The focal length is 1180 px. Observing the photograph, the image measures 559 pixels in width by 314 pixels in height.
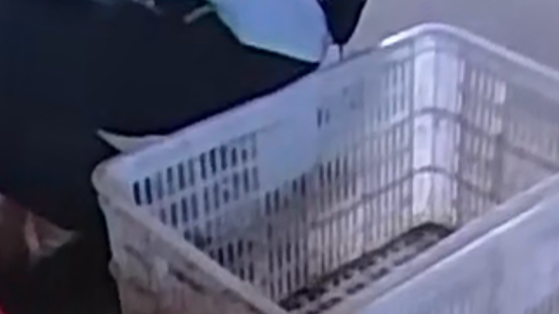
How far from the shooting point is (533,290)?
115.0 cm

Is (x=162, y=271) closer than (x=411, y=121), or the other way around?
(x=162, y=271)

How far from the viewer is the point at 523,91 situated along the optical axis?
143.4 centimetres

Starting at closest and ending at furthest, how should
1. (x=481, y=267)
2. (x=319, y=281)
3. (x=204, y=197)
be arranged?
(x=481, y=267)
(x=204, y=197)
(x=319, y=281)

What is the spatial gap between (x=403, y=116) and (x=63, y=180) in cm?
43.5

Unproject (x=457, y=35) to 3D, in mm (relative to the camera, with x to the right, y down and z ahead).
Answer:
(224, -152, 1490)

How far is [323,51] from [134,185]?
0.335 metres

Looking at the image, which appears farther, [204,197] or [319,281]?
[319,281]

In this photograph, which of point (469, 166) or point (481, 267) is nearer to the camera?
point (481, 267)

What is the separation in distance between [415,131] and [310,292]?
0.250m

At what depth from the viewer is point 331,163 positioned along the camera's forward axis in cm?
148.9

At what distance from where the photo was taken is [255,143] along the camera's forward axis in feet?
4.546

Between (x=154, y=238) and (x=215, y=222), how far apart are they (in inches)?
10.79

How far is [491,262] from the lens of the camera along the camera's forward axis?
1.082 metres

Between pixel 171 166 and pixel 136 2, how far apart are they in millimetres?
193

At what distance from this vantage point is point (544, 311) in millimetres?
1187

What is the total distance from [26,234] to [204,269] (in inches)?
23.40

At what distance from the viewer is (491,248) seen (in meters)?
1.084

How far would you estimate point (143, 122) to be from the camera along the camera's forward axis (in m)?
1.499

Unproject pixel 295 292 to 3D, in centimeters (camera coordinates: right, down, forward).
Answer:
(2.0, 16.9, 147.9)

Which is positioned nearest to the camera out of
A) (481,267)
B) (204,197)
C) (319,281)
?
(481,267)

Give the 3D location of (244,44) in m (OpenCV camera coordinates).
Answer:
(-0.043, -0.139, 1.486)

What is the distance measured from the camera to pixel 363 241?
1560mm
